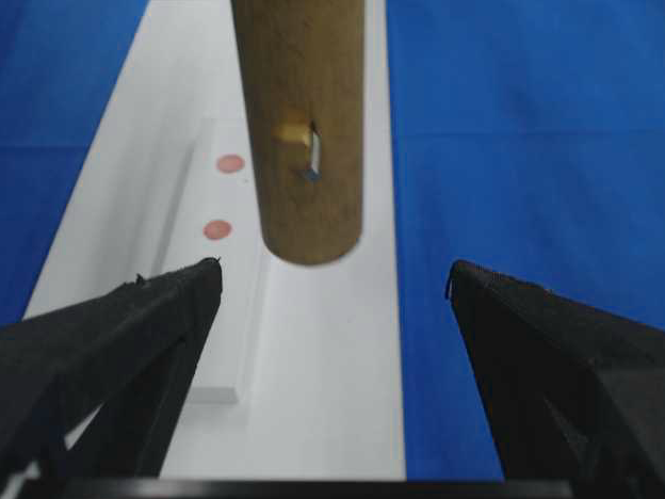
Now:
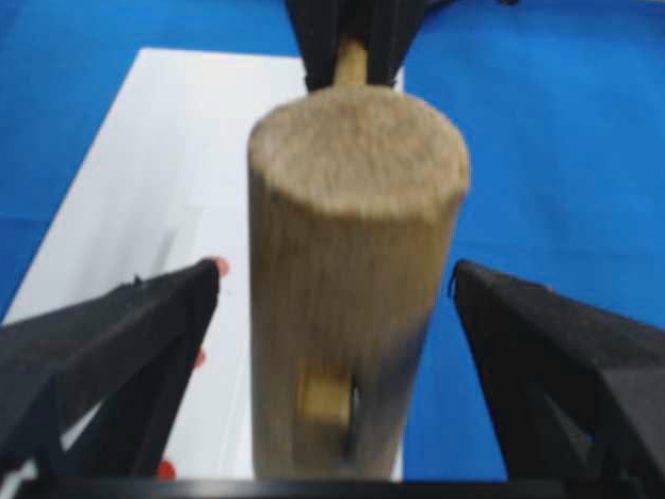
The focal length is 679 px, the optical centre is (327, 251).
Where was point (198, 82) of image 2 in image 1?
[204, 21]
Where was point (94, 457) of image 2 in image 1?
on the gripper
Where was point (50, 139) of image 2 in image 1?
[80, 78]
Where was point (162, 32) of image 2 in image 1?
out of view
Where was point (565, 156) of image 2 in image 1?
[532, 58]
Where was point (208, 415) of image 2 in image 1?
[235, 270]
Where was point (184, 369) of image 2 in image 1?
on the gripper
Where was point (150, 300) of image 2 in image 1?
on the gripper
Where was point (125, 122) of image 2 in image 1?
[143, 59]
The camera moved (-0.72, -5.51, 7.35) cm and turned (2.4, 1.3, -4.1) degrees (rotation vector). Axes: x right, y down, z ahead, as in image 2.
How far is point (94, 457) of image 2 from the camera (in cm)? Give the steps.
Same point in image 1: it moves with the camera, so can't triangulate
Depth ≈ 12.5 cm
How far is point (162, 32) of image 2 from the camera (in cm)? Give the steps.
Same point in image 1: out of view, so can't triangulate
Depth ≈ 60.7 cm
